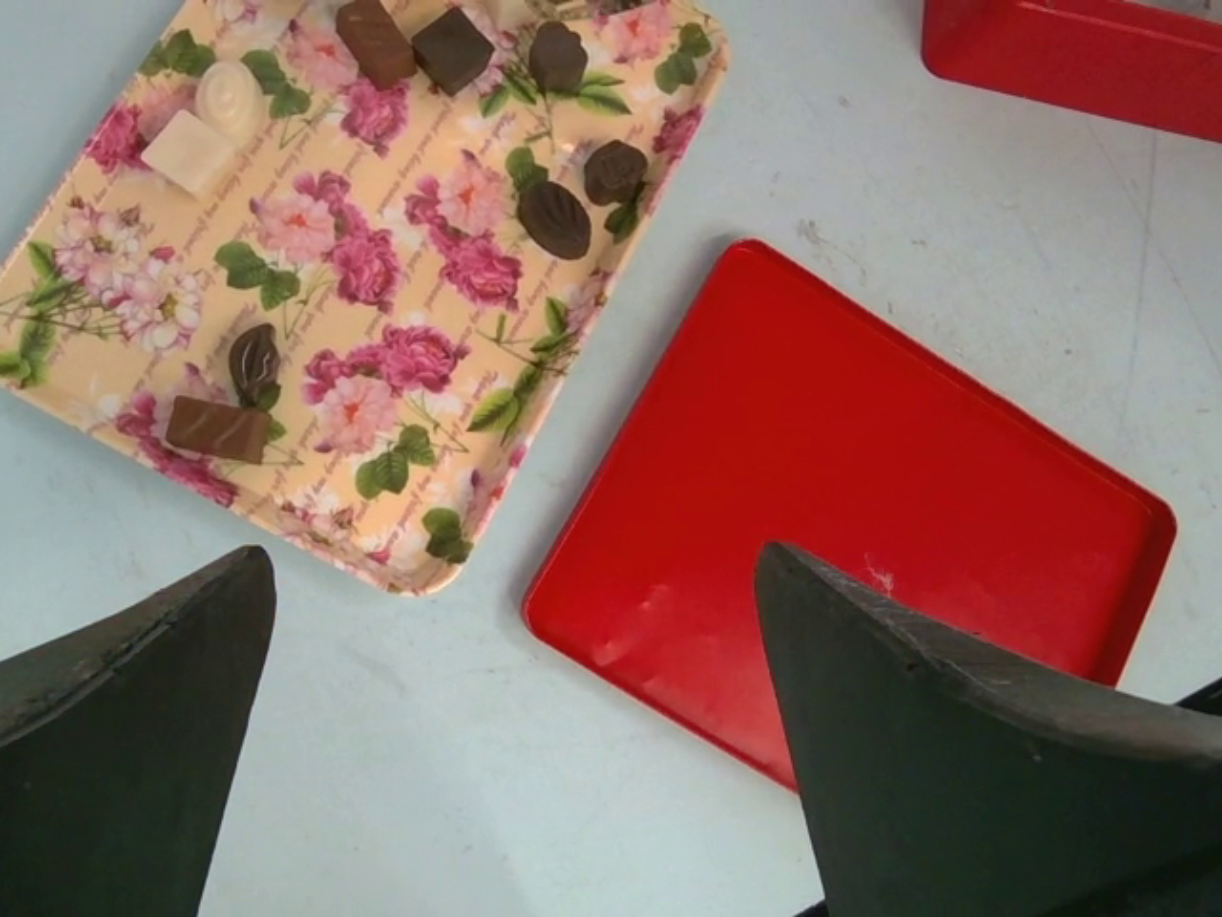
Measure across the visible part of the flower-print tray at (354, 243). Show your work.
Actual size: about 21.5 cm
Edge pixels: (130, 82), (590, 325)
Apparent size = sqrt((590 - 130)^2 + (325 - 82)^2) = 520 px
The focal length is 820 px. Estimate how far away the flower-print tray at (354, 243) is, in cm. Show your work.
Depth = focal length * actual size / apparent size = 820 * 21.5 / 520 = 33.9 cm
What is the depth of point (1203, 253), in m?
0.412
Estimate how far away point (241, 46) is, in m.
0.352
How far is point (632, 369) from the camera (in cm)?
36.1
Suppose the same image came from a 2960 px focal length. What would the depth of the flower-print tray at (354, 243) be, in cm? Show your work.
Depth = focal length * actual size / apparent size = 2960 * 21.5 / 520 = 122.4 cm
